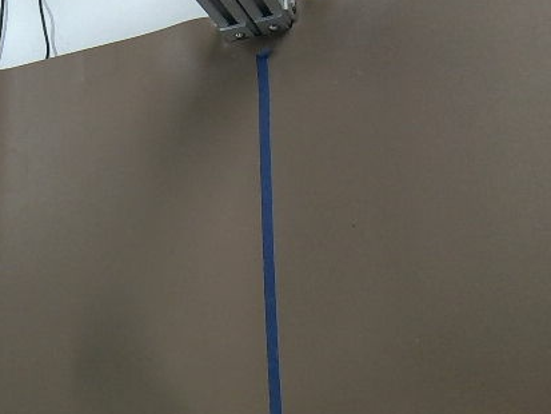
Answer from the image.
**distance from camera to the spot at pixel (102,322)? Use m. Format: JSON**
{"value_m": 0.571}

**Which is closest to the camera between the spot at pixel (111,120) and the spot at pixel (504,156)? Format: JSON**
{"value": "spot at pixel (504,156)"}

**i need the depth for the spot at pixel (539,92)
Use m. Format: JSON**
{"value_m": 0.484}

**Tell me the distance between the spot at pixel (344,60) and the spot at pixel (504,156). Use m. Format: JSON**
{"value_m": 0.155}

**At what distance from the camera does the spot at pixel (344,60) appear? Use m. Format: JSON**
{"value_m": 0.541}

